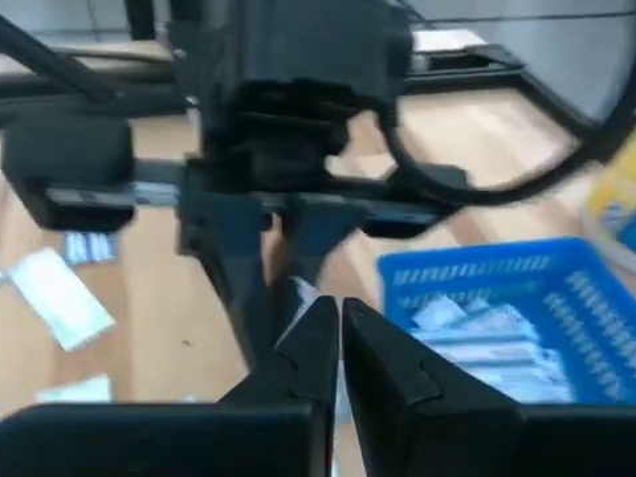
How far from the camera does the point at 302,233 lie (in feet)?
0.544

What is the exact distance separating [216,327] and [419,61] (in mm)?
458

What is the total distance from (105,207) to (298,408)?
0.149 metres

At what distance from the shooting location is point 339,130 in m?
0.165

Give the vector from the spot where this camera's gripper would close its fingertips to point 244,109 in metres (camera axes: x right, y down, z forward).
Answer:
(-0.031, -0.063, 0.035)

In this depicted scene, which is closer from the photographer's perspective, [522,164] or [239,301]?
[239,301]

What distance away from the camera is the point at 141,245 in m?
0.325

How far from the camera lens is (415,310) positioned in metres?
0.302

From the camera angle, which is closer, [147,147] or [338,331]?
[338,331]

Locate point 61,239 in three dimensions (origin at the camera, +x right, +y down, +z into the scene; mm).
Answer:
(-196, 1, 319)

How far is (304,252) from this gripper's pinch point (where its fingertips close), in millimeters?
62

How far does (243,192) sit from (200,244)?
25 millimetres

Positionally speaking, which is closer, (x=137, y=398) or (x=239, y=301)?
(x=239, y=301)

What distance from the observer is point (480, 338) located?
28.1 cm

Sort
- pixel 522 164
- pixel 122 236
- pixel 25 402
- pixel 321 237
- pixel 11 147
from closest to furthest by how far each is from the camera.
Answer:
pixel 11 147
pixel 321 237
pixel 25 402
pixel 122 236
pixel 522 164

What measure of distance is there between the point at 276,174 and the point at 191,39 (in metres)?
0.075

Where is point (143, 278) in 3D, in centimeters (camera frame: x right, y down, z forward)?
(-12.6, 2.9, 30.4)

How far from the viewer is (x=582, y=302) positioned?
0.978 feet

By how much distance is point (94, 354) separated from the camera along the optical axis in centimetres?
26.2

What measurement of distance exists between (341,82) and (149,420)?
11.0 centimetres

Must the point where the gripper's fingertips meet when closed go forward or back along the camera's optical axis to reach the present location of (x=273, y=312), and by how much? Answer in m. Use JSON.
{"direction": "forward", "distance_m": 0.048}

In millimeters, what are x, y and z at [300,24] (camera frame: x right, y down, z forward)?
(-5, -60, 121)

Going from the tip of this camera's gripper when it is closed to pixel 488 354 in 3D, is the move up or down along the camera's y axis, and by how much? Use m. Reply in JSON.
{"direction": "down", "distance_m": 0.054}

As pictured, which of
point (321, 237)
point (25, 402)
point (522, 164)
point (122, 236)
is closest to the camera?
point (321, 237)

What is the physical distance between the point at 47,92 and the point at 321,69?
416 millimetres

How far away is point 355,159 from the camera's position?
1.423 feet

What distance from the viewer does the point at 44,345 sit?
0.261 m
